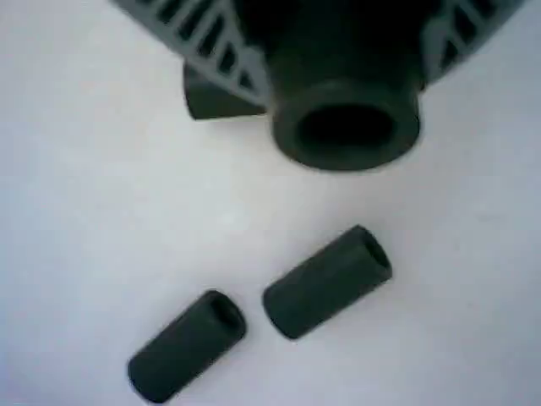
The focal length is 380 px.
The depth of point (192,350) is 196mm.
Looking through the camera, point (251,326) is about 229mm away.
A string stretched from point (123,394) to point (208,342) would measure 64mm.
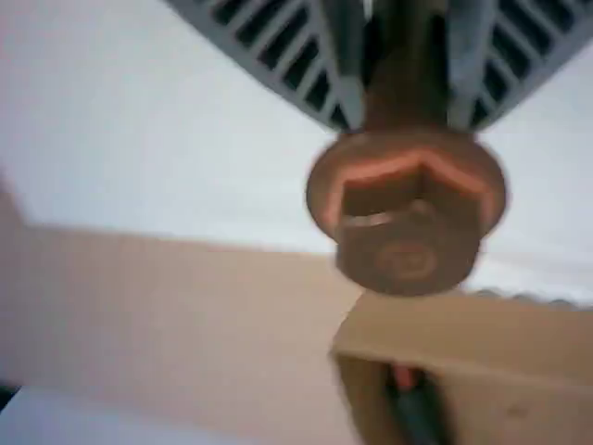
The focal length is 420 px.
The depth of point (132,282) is 269mm.
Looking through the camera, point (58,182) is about 281mm away.
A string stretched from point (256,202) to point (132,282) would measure 117mm.
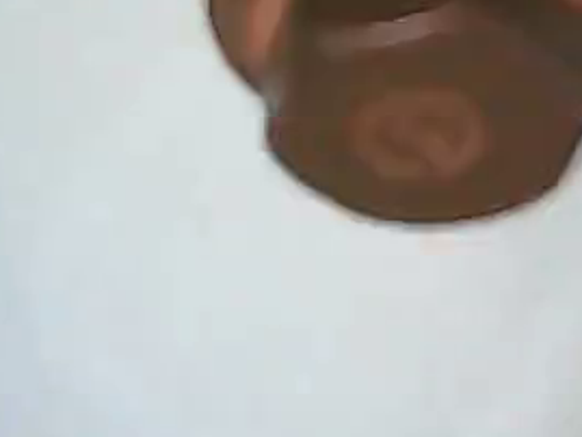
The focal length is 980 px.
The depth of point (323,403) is 243mm.
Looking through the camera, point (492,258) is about 233mm away.
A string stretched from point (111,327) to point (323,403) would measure 54mm.
